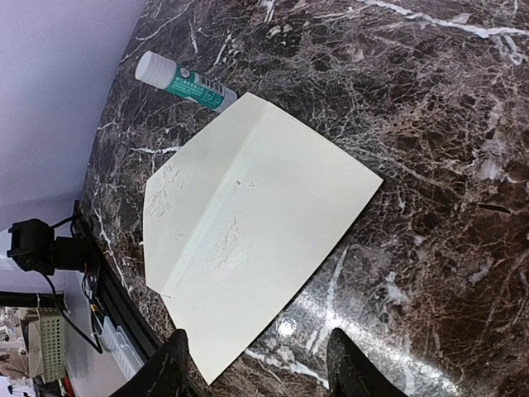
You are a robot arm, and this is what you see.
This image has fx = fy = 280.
In a horizontally flipped copy of this image, which side of the envelope would the bottle seen at [157, 70] be on, right or left? right
Suppose the bottle seen at [157, 70] and the envelope trade spots. Would the bottle seen at [157, 70] then be the one farther right in the image? yes
